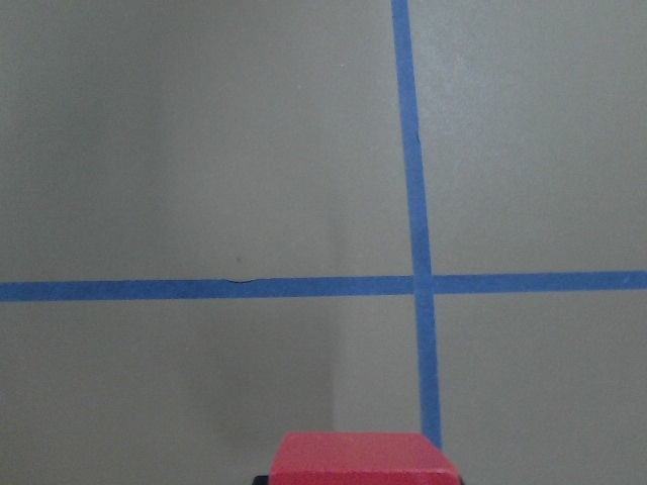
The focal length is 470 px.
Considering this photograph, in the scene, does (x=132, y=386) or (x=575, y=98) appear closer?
(x=132, y=386)

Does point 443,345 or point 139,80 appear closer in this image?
point 443,345

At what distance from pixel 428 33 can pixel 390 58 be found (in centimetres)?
2.8

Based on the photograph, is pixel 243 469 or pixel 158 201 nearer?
pixel 243 469

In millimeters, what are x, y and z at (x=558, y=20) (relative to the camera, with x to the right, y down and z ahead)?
(143, -136, 284)

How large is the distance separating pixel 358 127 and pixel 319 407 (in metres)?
0.15

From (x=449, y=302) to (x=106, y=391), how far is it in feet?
0.59

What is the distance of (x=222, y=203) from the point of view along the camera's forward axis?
255 millimetres

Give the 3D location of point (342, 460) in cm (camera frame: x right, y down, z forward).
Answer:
(0.5, 6.3, 13.6)

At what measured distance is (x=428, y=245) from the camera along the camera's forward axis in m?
0.25

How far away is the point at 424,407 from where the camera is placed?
0.23m

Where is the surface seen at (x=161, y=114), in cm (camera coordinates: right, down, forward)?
(-9.2, -7.4, 26.6)

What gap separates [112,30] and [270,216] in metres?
0.15

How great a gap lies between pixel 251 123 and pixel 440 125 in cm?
10.7

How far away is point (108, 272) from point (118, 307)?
20 millimetres

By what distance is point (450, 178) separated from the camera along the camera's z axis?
10.27 inches

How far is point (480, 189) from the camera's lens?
0.852ft

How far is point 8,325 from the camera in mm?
240

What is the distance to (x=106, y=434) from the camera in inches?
9.03

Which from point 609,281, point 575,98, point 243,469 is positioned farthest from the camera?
point 575,98

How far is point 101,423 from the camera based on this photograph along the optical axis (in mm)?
230

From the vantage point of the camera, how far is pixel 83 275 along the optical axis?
0.807 feet

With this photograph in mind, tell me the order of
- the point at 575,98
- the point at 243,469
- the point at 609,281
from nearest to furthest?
the point at 243,469, the point at 609,281, the point at 575,98
